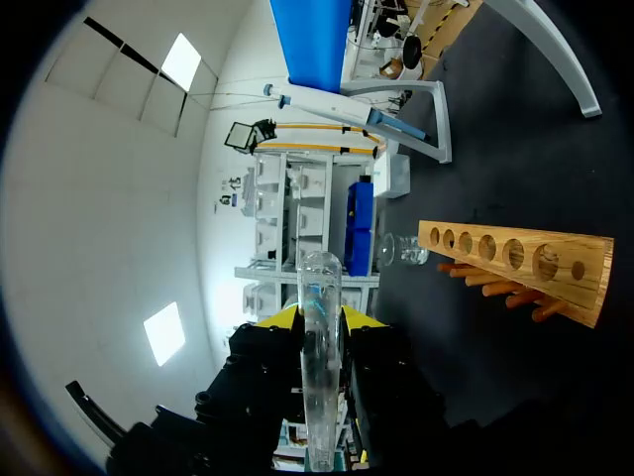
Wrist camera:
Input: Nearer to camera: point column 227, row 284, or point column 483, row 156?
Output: Point column 483, row 156
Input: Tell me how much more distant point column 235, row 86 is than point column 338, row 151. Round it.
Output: 0.5 m
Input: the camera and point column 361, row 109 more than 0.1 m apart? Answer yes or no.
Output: Yes
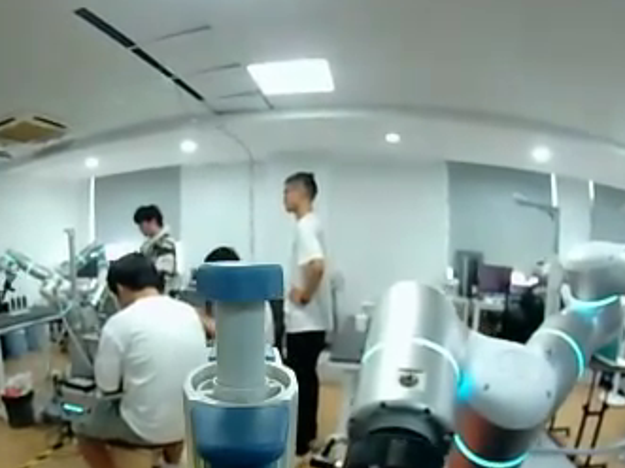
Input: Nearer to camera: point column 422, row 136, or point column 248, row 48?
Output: Point column 248, row 48
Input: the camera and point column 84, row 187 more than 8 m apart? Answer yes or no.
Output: No
